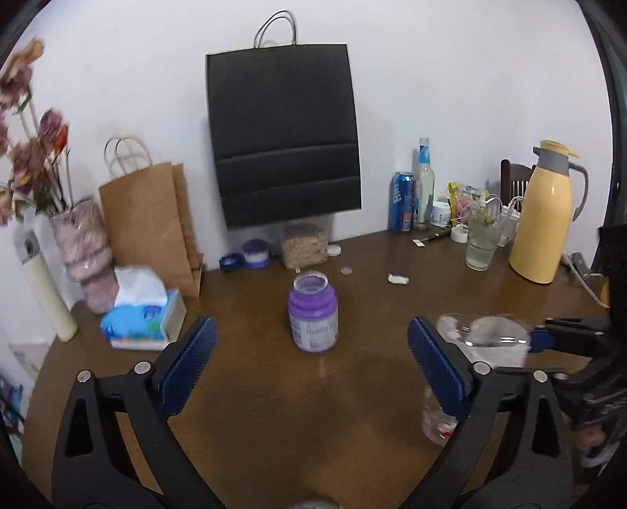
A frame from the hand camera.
Q1. Quick sanity check: the purple jar at pixel (x=312, y=313) more than 60 cm out from the camera?
A1. No.

Q2. Looking at this photo, what's the depth of the surface at (x=393, y=83)?
A2. 50.0 cm.

Q3. At what distance from the camera does the tissue box at pixel (x=141, y=317) appear?
A3. 29.0 cm.

Q4. Report the depth value at the surface at (x=388, y=339).
A4. 31.7 cm.

